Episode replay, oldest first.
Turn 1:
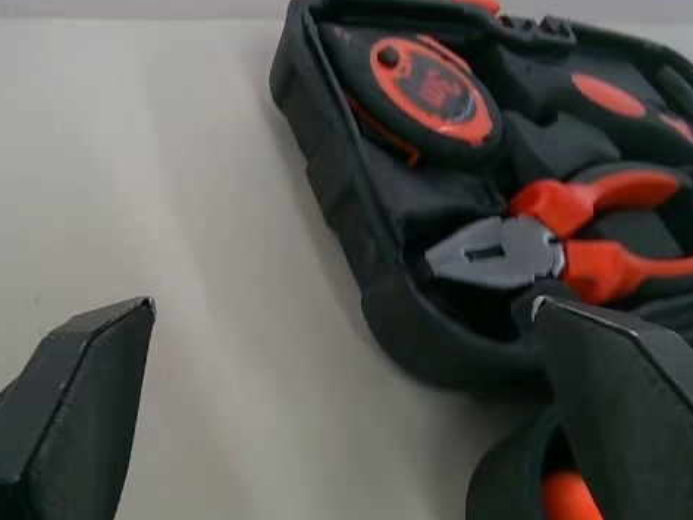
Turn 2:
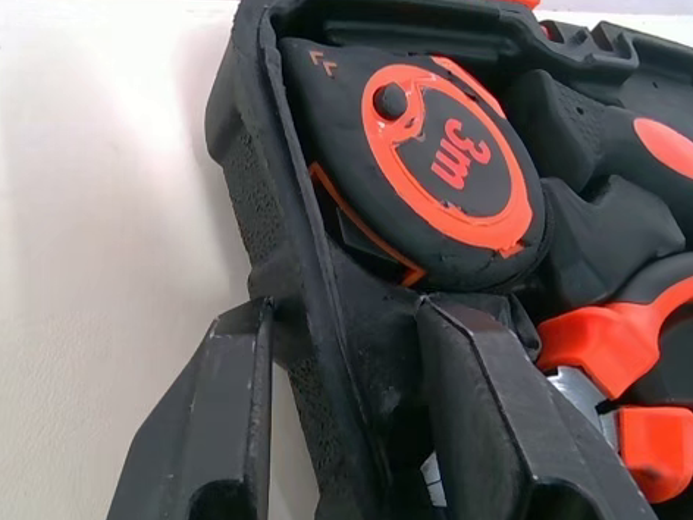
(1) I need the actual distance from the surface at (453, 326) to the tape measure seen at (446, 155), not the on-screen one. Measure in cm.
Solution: 4.0
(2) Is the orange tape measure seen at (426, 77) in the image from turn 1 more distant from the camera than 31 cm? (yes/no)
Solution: No.
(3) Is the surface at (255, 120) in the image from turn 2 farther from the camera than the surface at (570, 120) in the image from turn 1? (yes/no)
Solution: No.
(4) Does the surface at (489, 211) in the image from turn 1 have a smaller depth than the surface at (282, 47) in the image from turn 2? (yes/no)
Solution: No.
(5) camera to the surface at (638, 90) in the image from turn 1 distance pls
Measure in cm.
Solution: 27.6
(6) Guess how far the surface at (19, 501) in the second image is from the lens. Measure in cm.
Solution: 8.6
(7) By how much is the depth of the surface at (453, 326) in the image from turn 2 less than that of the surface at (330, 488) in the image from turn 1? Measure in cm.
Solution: 5.0
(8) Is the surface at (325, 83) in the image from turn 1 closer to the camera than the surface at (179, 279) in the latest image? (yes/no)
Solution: No.
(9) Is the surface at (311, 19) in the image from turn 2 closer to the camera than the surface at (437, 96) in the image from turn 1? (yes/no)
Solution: Yes.
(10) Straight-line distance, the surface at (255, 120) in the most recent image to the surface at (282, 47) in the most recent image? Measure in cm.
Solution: 2.0
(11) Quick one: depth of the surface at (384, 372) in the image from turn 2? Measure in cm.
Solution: 9.1
